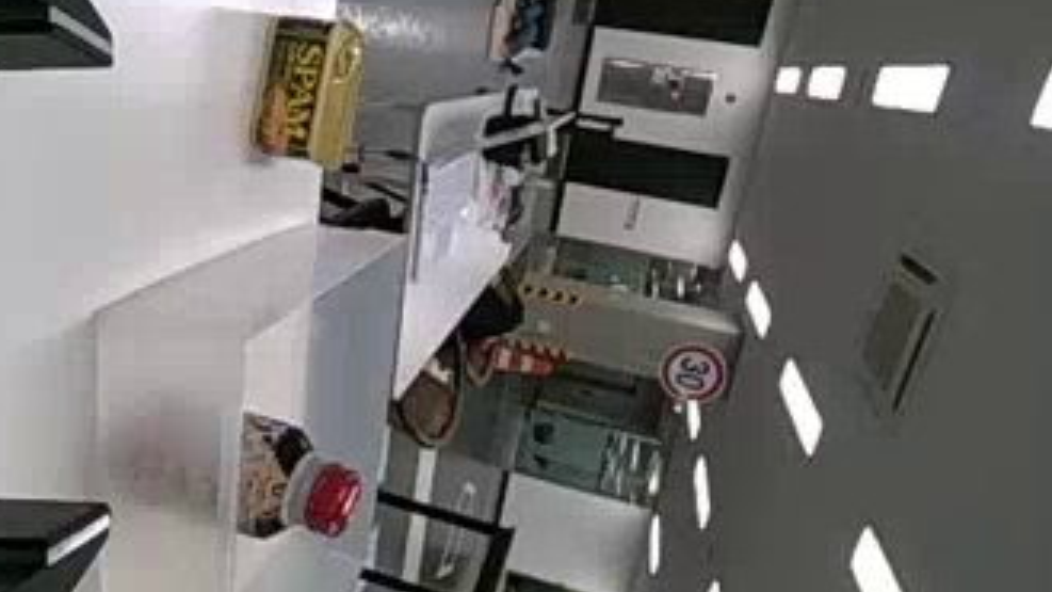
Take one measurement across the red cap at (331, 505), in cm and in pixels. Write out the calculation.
Physical size ≈ 3.5 cm
Edge pixels: (323, 531), (345, 467)
Size in the image = √((345 - 323)² + (531 - 467)²) = 68 px
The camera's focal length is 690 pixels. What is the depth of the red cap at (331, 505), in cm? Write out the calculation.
Depth = focal length · physical size / size in the image = 690 · 3.5 / 68 = 35.5 cm
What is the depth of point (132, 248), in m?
0.38
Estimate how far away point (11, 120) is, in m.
0.29
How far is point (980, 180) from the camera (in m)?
3.45
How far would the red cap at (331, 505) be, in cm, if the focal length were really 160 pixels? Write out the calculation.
Depth = focal length · physical size / size in the image = 160 · 3.5 / 68 = 8.2 cm
